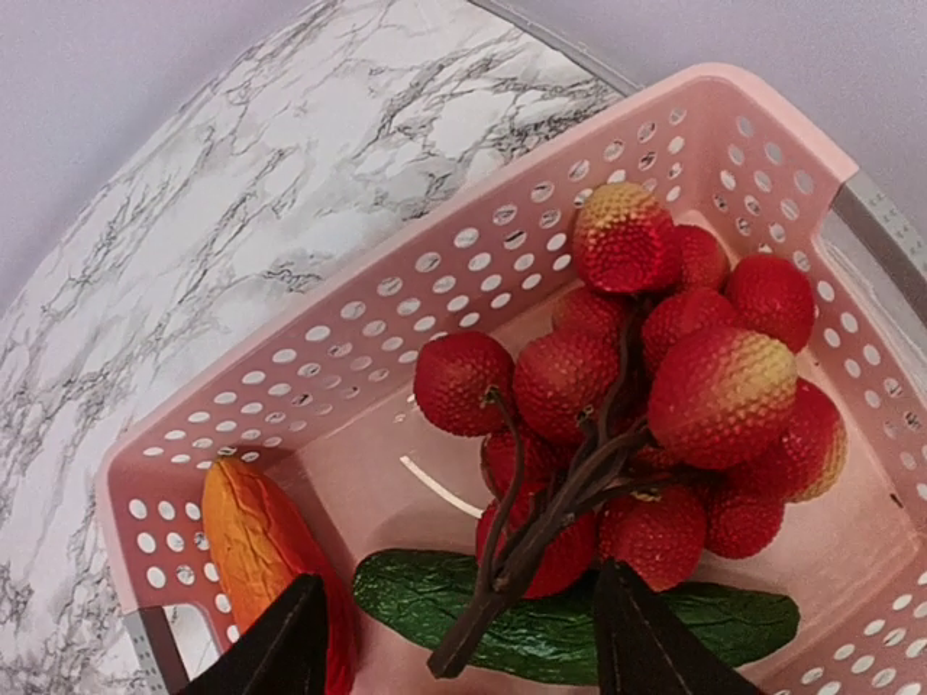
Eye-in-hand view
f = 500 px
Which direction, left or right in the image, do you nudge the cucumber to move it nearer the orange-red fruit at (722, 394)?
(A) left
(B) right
(B) right
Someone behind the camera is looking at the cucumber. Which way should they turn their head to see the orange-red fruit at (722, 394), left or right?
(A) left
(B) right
(B) right
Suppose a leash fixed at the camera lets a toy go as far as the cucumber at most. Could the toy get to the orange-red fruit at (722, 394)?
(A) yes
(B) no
(A) yes
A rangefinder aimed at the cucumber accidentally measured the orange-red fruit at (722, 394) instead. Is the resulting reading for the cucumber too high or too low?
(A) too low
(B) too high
(A) too low
